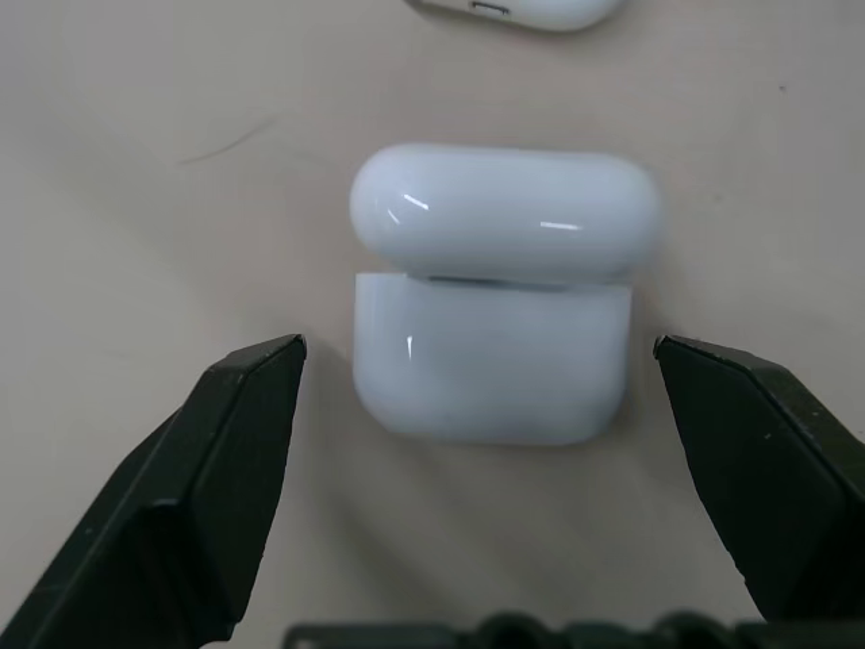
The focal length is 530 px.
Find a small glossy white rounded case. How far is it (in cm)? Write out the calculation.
Location: (496, 344)
Opposite edges: (492, 441), (509, 150)
Size in pixels = √((509 − 492)² + (441 − 150)²) = 291 px
Real size ≈ 4.6 cm
Depth = focal length × real size / size in pixels = 530 × 4.6 / 291 = 8.4 cm
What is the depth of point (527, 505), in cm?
9.7
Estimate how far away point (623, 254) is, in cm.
7.7
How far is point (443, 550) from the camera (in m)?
0.097
